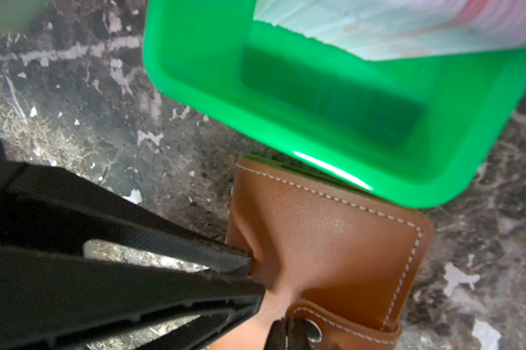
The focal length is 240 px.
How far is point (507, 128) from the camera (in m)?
0.078
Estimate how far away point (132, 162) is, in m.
0.140
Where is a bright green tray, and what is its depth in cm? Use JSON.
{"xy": [397, 125], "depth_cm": 8.8}
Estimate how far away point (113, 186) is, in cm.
15.0
